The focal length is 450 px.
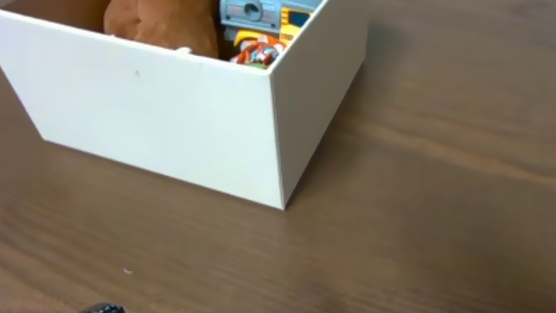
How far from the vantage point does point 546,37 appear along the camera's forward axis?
1.367 ft

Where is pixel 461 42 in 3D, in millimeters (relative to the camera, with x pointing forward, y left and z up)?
(414, -174, 108)

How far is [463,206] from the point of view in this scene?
0.909ft

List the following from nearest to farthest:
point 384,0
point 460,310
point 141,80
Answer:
1. point 460,310
2. point 141,80
3. point 384,0

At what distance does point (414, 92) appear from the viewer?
1.192 feet

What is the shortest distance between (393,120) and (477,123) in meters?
0.065

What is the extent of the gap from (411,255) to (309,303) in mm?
66

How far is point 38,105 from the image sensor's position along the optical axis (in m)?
0.309

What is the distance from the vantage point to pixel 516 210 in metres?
0.272

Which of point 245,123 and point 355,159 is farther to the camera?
point 355,159

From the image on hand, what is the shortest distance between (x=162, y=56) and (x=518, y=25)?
37.0 centimetres

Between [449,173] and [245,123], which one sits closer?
[245,123]

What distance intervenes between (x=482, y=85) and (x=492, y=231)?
0.502ft

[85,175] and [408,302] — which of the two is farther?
[85,175]

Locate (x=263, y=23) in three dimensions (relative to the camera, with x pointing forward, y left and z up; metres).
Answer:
(0.348, 0.009, 0.099)

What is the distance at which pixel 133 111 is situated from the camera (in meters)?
0.271

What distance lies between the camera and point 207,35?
339 millimetres

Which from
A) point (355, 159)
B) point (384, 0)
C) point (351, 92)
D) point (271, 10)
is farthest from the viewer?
point (384, 0)

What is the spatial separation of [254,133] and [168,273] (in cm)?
9.3

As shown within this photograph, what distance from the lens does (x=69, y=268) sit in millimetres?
266

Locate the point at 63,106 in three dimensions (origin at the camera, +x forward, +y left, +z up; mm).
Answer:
(299, 130, 30)

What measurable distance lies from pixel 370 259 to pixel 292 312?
5.5 centimetres

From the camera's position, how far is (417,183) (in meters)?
0.293
